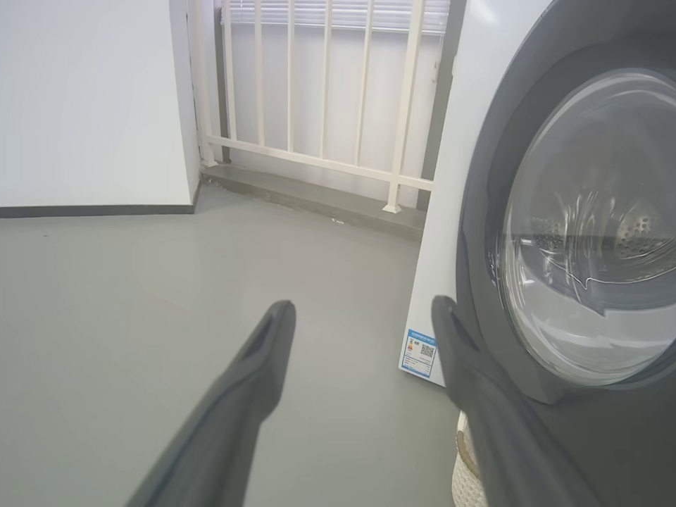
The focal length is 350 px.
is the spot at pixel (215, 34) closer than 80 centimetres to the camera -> No.
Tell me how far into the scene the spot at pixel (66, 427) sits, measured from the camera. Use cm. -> Its depth is about 63.5 centimetres.
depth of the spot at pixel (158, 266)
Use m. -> 1.136 metres or so.
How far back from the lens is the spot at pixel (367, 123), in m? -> 1.417 metres.
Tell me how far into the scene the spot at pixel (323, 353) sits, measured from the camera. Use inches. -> The camera is 32.6 inches from the spot at pixel (323, 353).
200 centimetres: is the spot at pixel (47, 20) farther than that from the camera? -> No.
